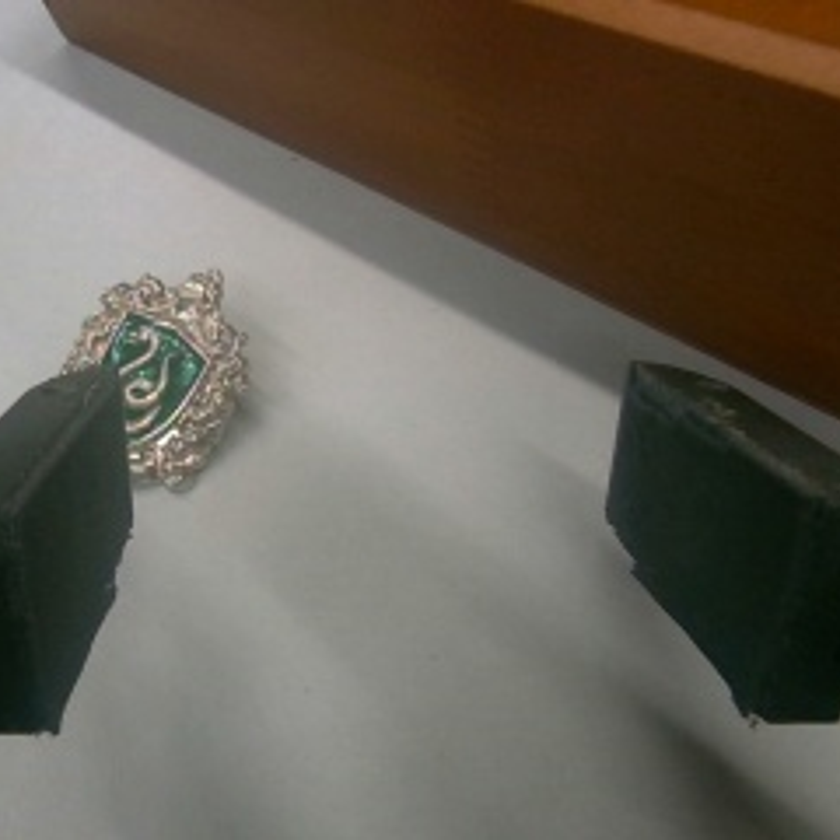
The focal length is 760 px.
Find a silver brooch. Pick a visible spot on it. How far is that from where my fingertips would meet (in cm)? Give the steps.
Where the fingertips would meet: at (377, 464), depth ~ 11.2 cm
Silver brooch: at (162, 334), depth ~ 12.9 cm
Ahead = object depth - fingertip depth = 12.9 - 11.2 = 1.7 cm
Right of the fingertips ~ -3.5 cm
Down from the fingertips ~ -2.1 cm
Distance = sqrt(ahead**2 + right**2 + down**2) = sqrt(1.7**2 + (-3.5)**2 + (-2.1)**2) = 4.4 cm
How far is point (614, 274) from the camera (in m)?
0.12
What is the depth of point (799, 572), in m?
0.07
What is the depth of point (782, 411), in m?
0.12
